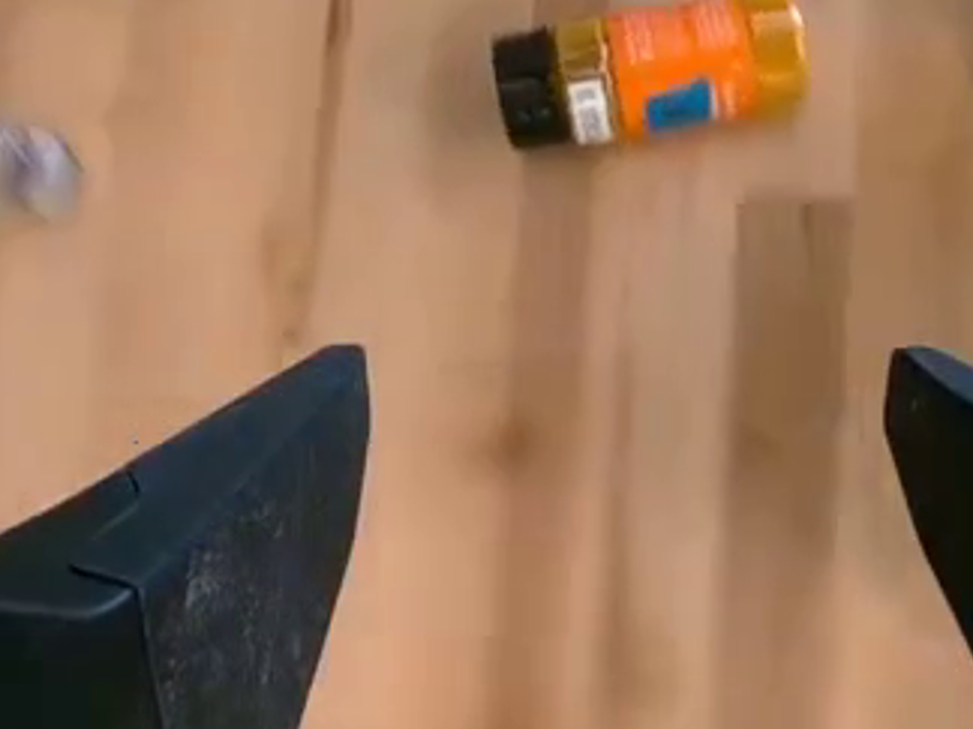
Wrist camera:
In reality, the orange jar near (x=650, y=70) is 4.6 cm wide.
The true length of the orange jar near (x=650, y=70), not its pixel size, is 11.2 cm.
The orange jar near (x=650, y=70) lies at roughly 34.5 cm from the camera.
